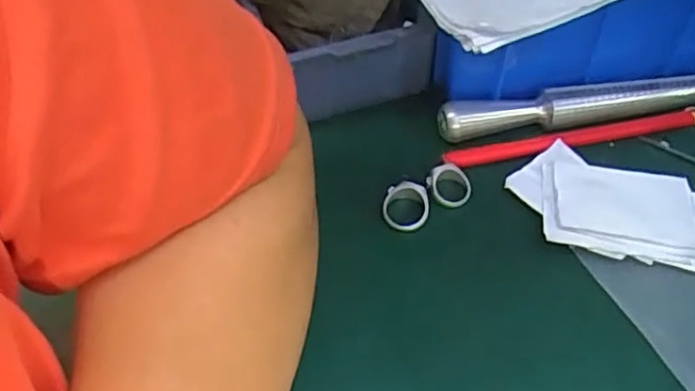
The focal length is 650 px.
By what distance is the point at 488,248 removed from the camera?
0.319m

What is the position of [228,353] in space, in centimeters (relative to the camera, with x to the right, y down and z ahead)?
(-4.0, 5.4, 22.5)

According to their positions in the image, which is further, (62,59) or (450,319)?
(450,319)

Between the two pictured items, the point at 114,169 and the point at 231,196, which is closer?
the point at 114,169

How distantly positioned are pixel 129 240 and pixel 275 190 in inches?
2.17

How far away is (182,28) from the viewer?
19.1 cm

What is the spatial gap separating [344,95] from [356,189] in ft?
0.195

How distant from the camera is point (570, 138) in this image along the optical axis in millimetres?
355

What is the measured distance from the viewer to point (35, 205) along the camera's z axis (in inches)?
7.13

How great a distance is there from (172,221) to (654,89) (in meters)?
0.286

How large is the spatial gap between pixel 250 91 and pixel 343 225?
12.7cm

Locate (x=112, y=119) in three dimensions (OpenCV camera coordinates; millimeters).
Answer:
(-63, -20, 183)

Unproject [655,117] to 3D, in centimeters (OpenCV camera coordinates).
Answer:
(17.8, -4.6, 36.3)

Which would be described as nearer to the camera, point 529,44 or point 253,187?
point 253,187

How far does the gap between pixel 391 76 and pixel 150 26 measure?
197mm

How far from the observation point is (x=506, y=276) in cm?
30.7

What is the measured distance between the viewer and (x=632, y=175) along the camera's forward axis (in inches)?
13.21

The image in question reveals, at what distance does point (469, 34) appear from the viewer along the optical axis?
0.282 meters

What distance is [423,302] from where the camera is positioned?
0.307m

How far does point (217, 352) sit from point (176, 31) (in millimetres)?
105

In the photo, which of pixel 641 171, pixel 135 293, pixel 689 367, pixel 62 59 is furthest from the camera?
pixel 641 171

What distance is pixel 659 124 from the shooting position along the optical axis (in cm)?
36.4

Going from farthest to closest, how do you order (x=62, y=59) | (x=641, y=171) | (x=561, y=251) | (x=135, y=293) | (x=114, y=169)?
(x=641, y=171) > (x=561, y=251) > (x=135, y=293) > (x=114, y=169) > (x=62, y=59)
